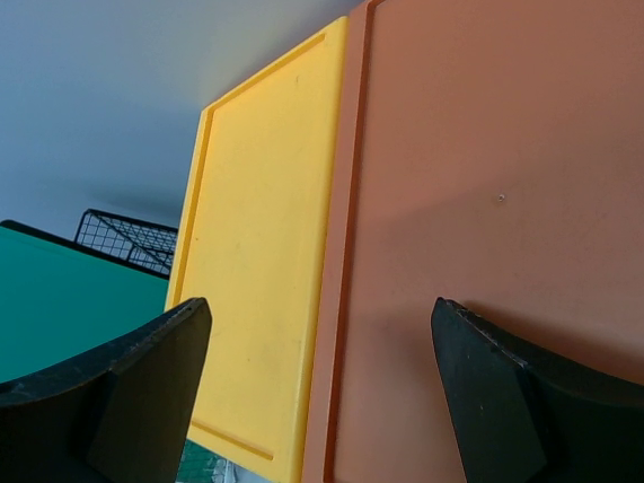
[request] How much further from the lens than the spot at 570,322 is the spot at 353,73?
A: 45.4cm
B: 9.5cm
C: 20.8cm
D: 4.4cm
[reply] B
[request] From the camera, how far is the spot at 212,121?
A: 33.5cm
B: 15.3cm
[reply] A
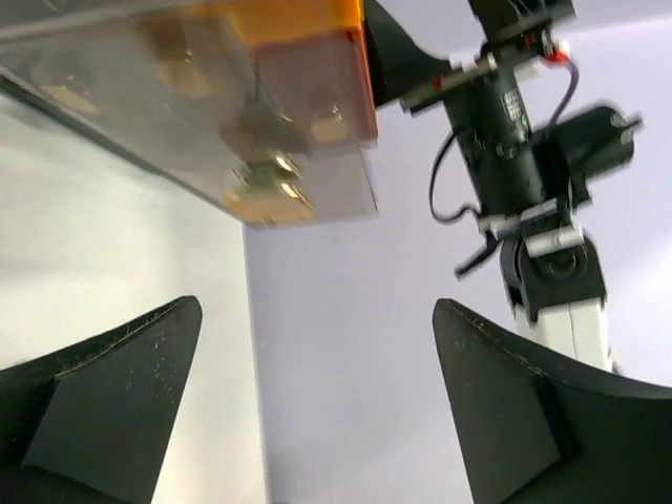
[request] How much further from the lens than the spot at 500,371 is the spot at 559,156?
A: 47.7cm
B: 4.8cm
C: 10.3cm
D: 22.2cm
[reply] D
[request] From the camera, how far is the spot at 315,272?
A: 203.3cm
B: 70.6cm
C: 119.8cm
[reply] B
